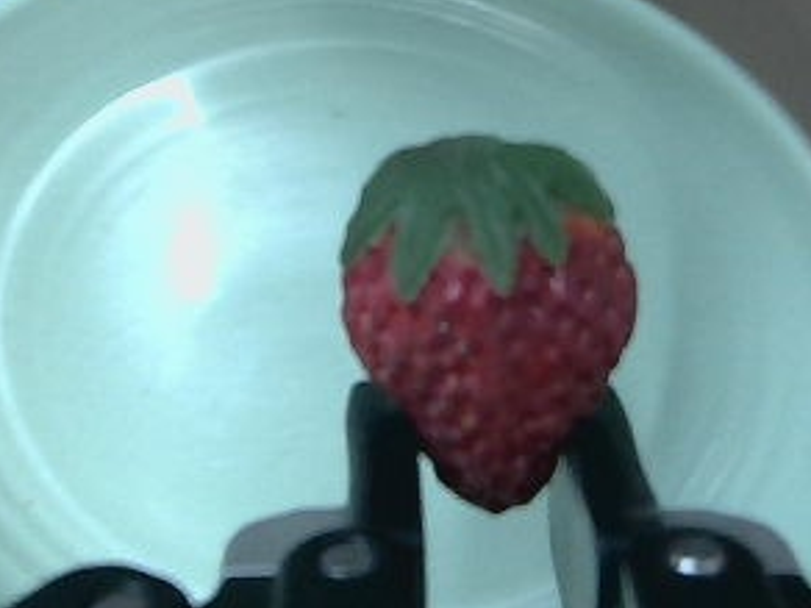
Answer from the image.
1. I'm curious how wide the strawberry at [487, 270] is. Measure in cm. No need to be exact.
3 centimetres.
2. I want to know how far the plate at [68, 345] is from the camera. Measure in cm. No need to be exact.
25 centimetres.
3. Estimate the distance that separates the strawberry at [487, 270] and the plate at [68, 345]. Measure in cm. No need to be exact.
14 centimetres.
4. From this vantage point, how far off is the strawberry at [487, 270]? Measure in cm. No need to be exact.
13 centimetres.
